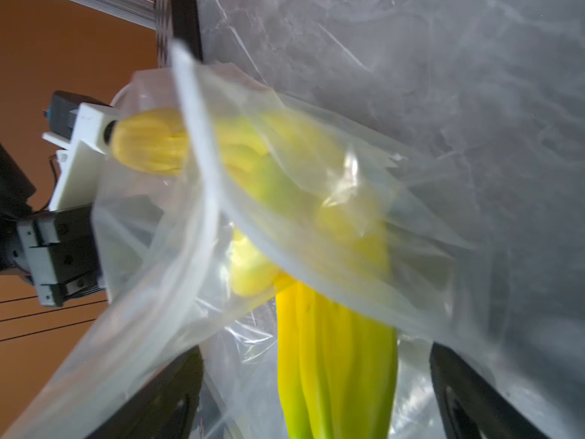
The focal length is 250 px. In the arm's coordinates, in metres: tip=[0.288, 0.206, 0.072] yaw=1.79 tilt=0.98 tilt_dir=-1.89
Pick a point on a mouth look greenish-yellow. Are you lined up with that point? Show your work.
Mouth look greenish-yellow: pixel (335, 365)
Going straight down, the gripper lands at: (332, 353)
Error right in the image ~ 0.002 m
Error up in the image ~ -0.005 m
Image right, in the arm's axes = (cos(yaw), sin(yaw)) = (cos(1.79), sin(1.79)) = (-0.217, 0.976)
Image up, in the arm's axes = (-sin(yaw), cos(yaw)) = (-0.976, -0.217)
Move = error right * image right + error up * image up = 0.002 * (-0.217, 0.976) + (-0.005) * (-0.976, -0.217) = (0.004, 0.003) m
Target = tip + move = (0.288, 0.206) + (0.004, 0.003) = (0.292, 0.209) m
Length of the move = sqrt(0.004**2 + 0.003**2) = 0.005 m
Lined up (within 0.02 m)? 0.005 < 0.02, so yes
